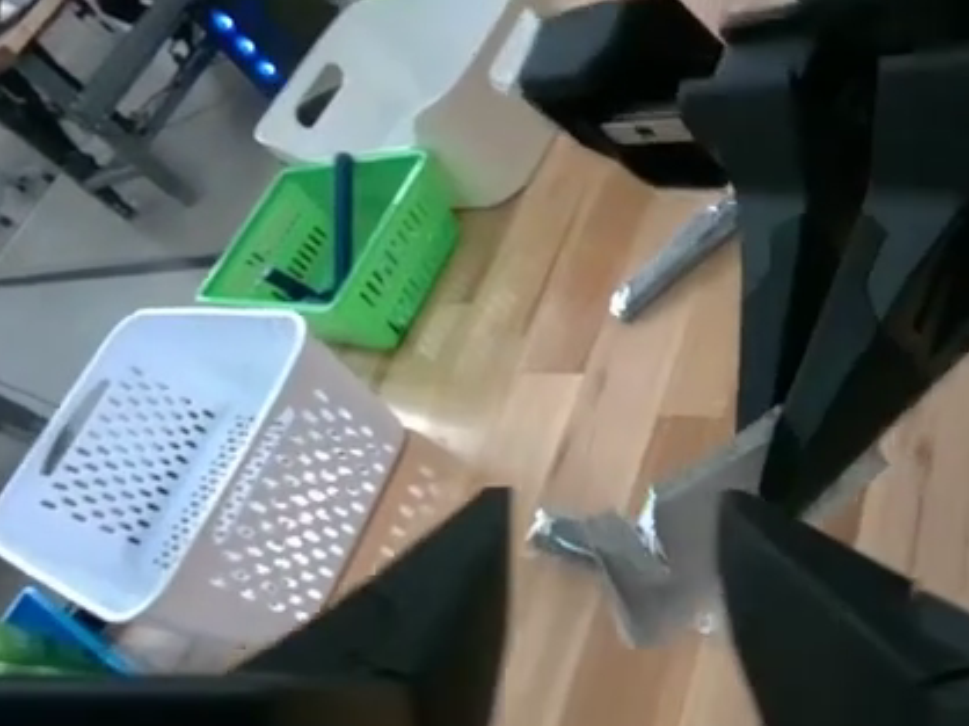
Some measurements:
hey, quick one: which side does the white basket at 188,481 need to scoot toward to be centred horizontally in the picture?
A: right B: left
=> A
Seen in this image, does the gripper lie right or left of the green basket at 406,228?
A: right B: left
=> A
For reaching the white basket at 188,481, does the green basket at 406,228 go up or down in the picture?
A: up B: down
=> B
